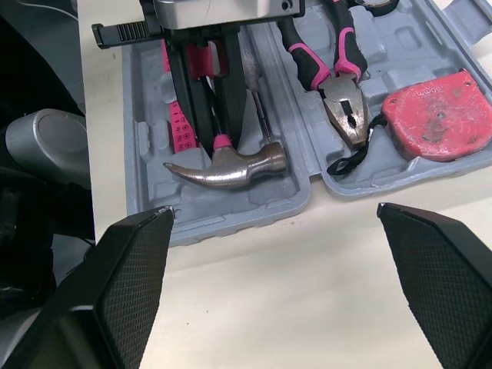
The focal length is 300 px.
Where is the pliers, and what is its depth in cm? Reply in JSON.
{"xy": [344, 103], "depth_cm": 20.7}
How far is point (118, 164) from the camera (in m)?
0.232
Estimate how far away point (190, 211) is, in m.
0.198
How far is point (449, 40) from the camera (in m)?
0.211
